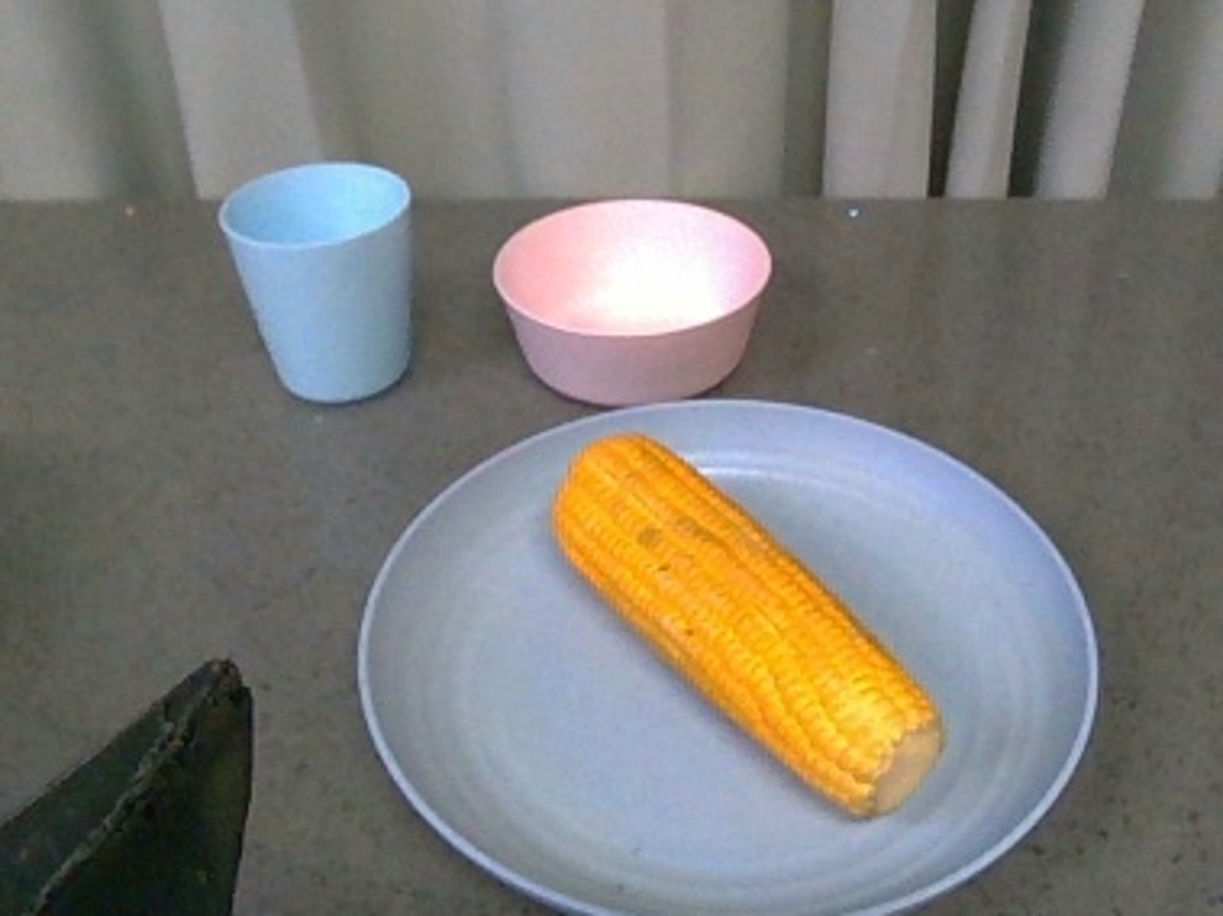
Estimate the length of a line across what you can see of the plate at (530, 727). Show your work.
True span ≈ 21.6 cm
Edge pixels: (359, 672), (1095, 672)
Span in pixels = 1095 - 359 = 736 px
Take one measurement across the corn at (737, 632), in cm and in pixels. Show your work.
True span ≈ 4.7 cm
Edge pixels: (690, 682), (801, 565)
Span in pixels = sqrt((801 - 690)^2 + (682 - 565)^2) = 161 px
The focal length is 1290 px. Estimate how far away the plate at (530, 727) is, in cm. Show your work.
Depth = focal length * true span / span in pixels = 1290 * 21.6 / 736 = 37.9 cm
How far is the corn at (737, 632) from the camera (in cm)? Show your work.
Depth = focal length * true span / span in pixels = 1290 * 4.7 / 161 = 37.7 cm
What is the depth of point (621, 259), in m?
0.603
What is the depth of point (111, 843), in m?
0.077
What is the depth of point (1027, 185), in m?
0.726
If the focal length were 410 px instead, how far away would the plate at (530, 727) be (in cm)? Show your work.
Depth = focal length * true span / span in pixels = 410 * 21.6 / 736 = 12.0 cm
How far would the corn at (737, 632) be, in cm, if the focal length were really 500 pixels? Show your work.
Depth = focal length * true span / span in pixels = 500 * 4.7 / 161 = 14.6 cm
